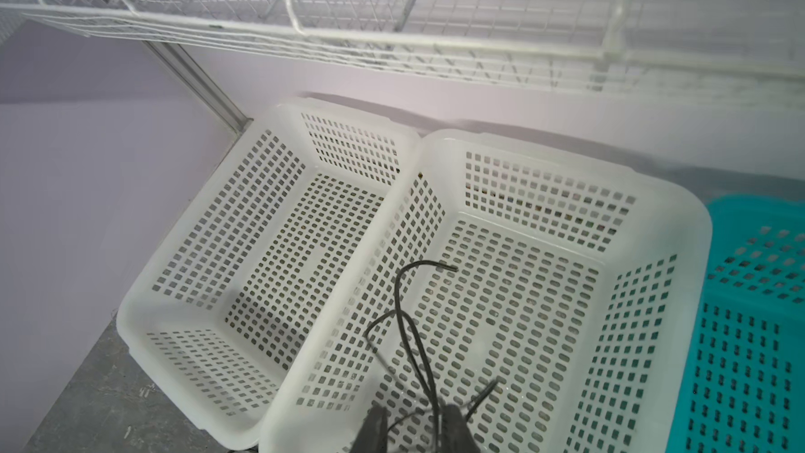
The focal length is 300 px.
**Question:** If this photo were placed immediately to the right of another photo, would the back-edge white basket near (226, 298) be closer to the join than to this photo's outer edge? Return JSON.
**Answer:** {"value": "yes"}

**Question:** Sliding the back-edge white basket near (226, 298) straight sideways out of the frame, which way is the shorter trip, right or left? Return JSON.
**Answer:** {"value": "left"}

